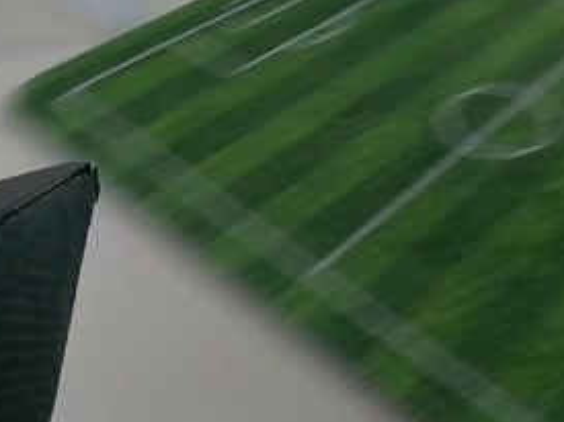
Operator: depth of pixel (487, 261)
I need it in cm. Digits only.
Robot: 20
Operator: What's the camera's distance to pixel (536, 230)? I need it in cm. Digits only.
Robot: 21
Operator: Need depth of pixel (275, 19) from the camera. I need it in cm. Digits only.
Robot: 28
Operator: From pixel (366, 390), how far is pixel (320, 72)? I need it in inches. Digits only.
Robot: 5
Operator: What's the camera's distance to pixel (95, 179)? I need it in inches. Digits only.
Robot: 4
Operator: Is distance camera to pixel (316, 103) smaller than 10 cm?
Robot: nope
